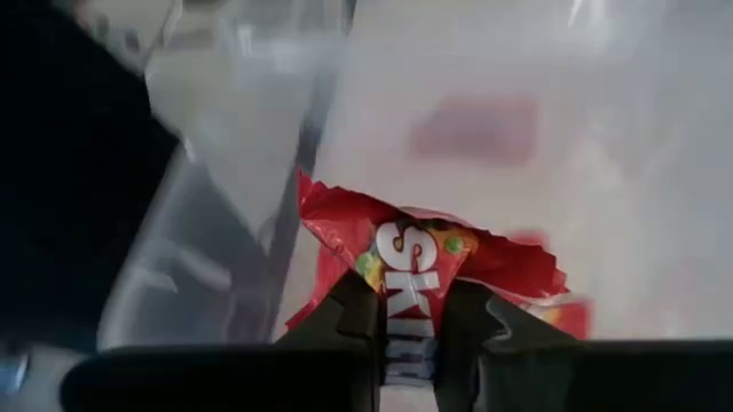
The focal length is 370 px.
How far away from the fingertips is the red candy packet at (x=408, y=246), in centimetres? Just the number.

2.8

